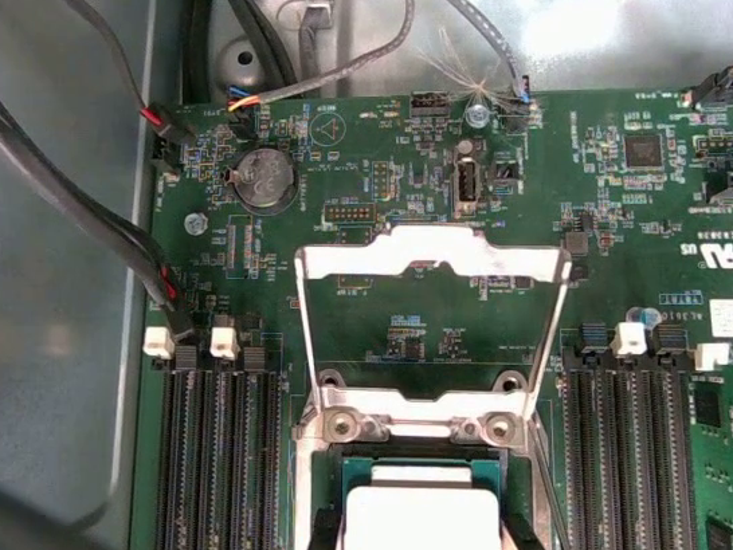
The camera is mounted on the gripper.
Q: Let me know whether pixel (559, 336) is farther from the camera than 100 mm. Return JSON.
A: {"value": true}
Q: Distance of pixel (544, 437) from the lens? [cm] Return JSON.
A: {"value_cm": 16.0}
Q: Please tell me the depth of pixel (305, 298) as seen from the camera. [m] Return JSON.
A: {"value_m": 0.171}
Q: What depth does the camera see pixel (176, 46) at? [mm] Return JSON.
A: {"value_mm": 199}
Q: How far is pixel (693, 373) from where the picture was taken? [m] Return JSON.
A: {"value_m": 0.152}
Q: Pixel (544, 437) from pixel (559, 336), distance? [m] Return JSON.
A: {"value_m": 0.031}
